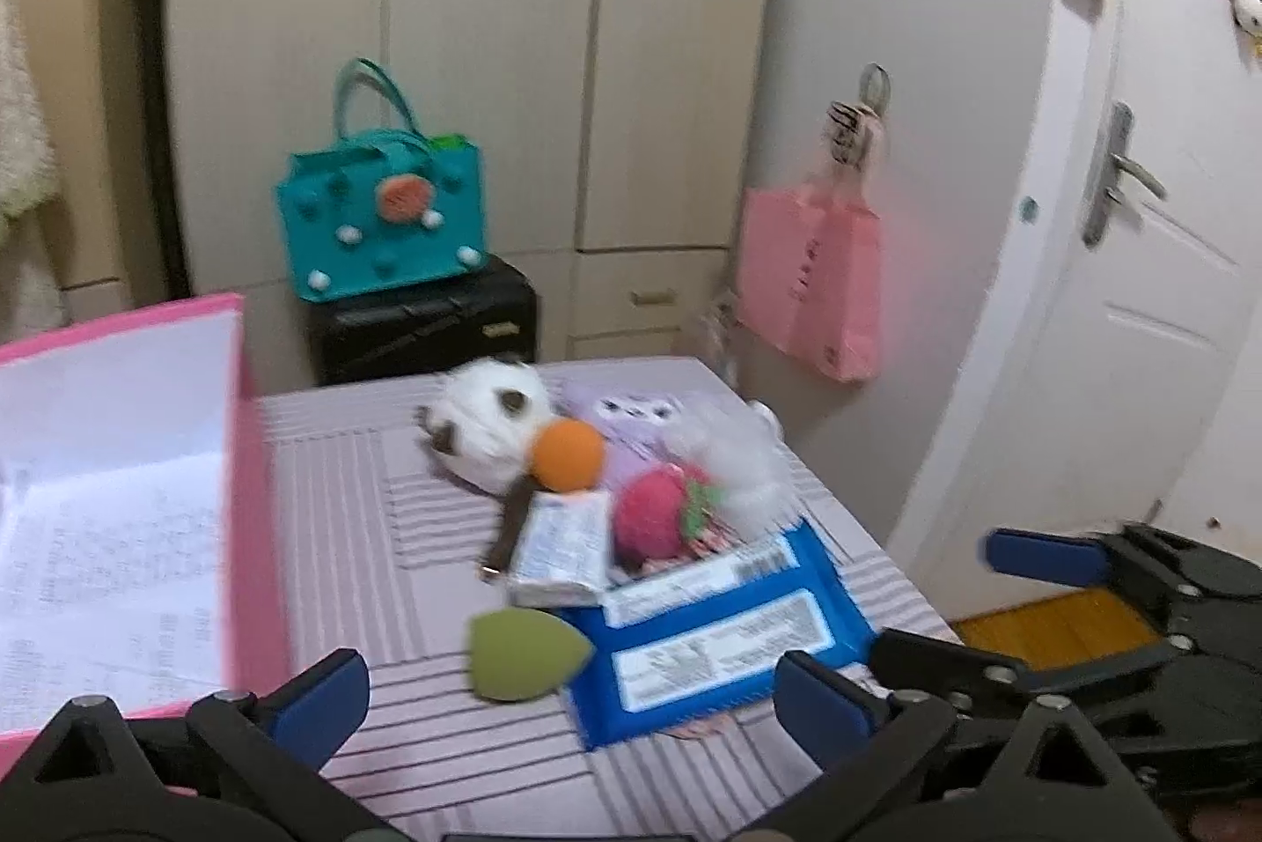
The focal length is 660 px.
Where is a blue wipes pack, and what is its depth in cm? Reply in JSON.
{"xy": [700, 647], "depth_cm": 27.3}
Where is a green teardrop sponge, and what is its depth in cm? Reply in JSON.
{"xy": [524, 656], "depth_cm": 26.8}
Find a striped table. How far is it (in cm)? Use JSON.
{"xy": [418, 665], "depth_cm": 29.1}
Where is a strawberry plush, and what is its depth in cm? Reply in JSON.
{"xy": [660, 511], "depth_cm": 31.8}
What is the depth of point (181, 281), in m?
0.960
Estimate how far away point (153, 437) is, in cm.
36.6
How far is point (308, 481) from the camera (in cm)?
38.8
